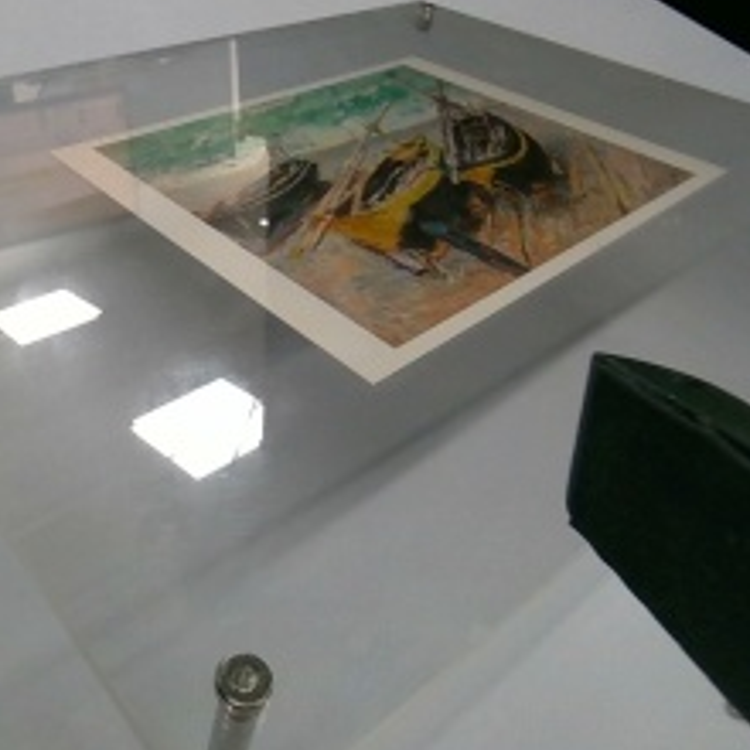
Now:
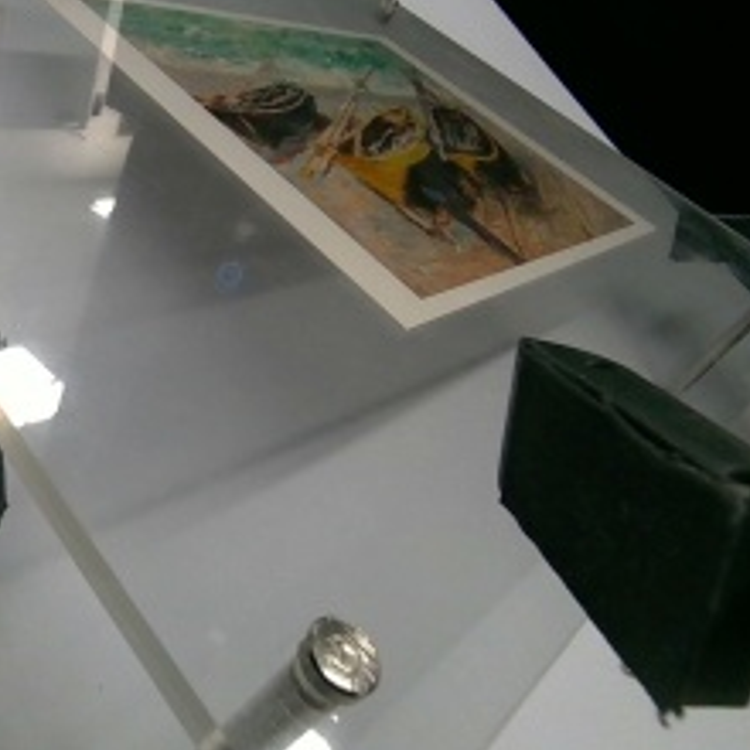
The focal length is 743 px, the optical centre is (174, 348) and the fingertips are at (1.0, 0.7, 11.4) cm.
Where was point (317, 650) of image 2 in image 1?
[226, 684]
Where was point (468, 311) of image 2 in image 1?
[449, 346]
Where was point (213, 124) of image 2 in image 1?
[208, 234]
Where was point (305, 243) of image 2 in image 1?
[282, 325]
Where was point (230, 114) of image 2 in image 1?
[226, 217]
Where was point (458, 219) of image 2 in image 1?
[457, 247]
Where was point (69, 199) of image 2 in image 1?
[80, 341]
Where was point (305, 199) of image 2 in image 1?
[289, 281]
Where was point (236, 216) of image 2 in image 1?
[223, 316]
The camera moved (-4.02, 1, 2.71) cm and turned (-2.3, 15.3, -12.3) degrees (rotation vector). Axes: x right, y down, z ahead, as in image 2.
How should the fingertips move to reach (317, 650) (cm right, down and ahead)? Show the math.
Match in image 1: (226, 684)
Lens distortion: small
With the camera's turn undone = (226, 684) rotated by (2.3, -15.3, 12.3) degrees = (-44, 640)
Disparity in x = -44 − 317 = -361 px
Pixels from centre = -44 − 174 = -218 px
Depth = (focal length × move right − pixels from centre × move ahead) ÷ disparity = (743 × (-4.02) − (-218) × 2.71) ÷ (-361) = (-2986.86 − (-590.78)) ÷ (-361) = -2396.08 ÷ (-361) = 6.6 cm
Right of the camera = (x − centre x) × depth ÷ focal length = (317 − 174) × 6.6 ÷ 743 = 1.3 cm
Down from the camera = (y − centre y) × depth ÷ focal length = (650 − 348) × 6.6 ÷ 743 = 2.7 cm
Offset = (right, down, depth) − fingertips = (1.3, 2.7, 6.6) − (1.0, 0.7, 11.4) = (0.3, 2.0, -4.8) cm
Would the fingertips close on that exact spot? no
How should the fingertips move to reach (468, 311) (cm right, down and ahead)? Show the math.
Match in image 1: (449, 346)
Lens distortion: small
With the camera's turn undone = (449, 346) rotated by (2.3, -15.3, 12.3) degrees = (238, 352)
Disparity in x = 238 − 468 = -230 px
Pixels from centre = 238 − 174 = 64 px
Depth = (focal length × move right − pixels from centre × move ahead) ÷ disparity = (743 × (-4.02) − 64 × 2.71) ÷ (-230) = (-2986.86 − 173.44) ÷ (-230) = -3160.3 ÷ (-230) = 13.7 cm
Right of the camera = (x − centre x) × depth ÷ focal length = (468 − 174) × 13.7 ÷ 743 = 5.4 cm
Down from the camera = (y − centre y) × depth ÷ focal length = (311 − 348) × 13.7 ÷ 743 = -0.7 cm
Offset = (right, down, depth) − fingertips = (5.4, -0.7, 13.7) − (1.0, 0.7, 11.4) = (4.4, -1.4, 2.3) cm
Would the fingertips close on that exact spot? no
